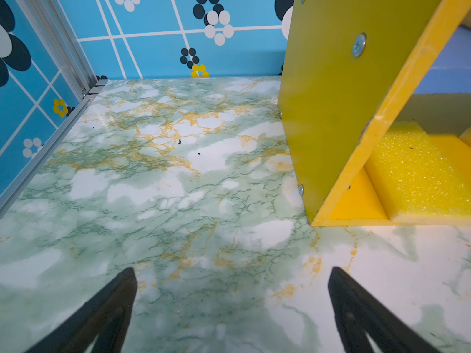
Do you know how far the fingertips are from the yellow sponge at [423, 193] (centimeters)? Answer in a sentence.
That's about 19.8 centimeters.
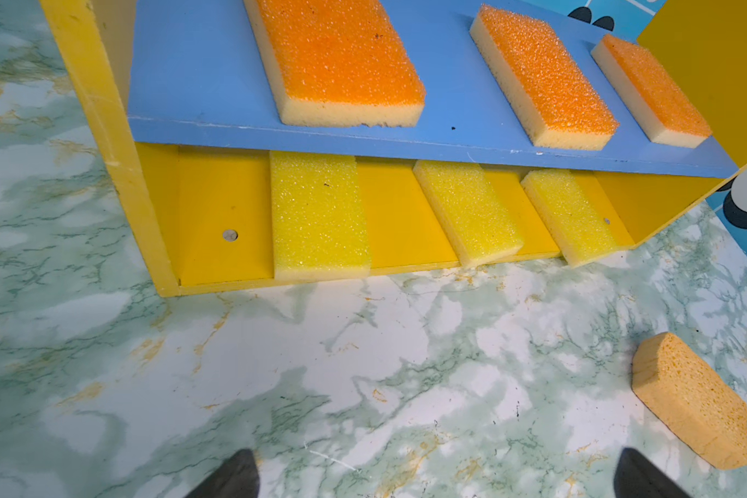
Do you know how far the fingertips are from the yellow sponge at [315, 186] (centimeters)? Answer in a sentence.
That's about 24.5 centimeters.
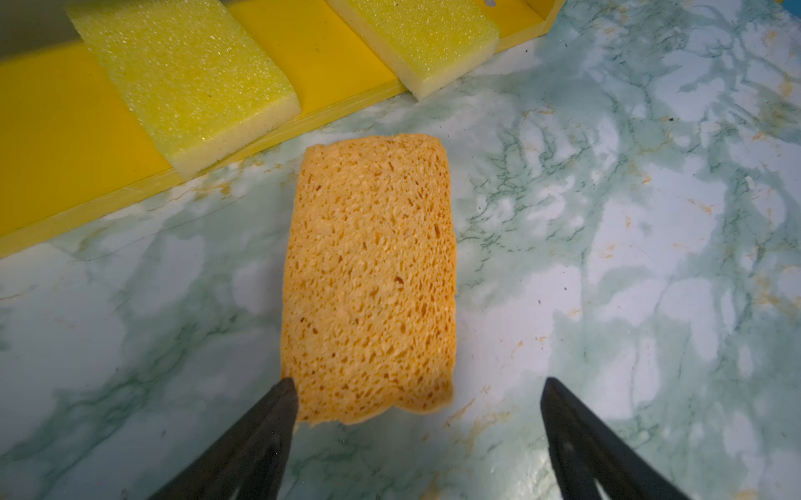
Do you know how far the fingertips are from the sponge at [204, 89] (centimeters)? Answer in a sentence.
That's about 16.8 centimeters.
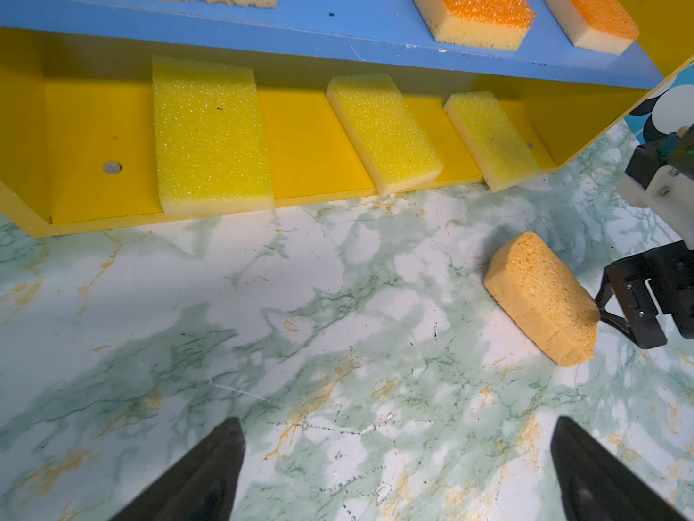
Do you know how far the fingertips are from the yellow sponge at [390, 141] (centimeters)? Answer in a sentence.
That's about 25.1 centimeters.
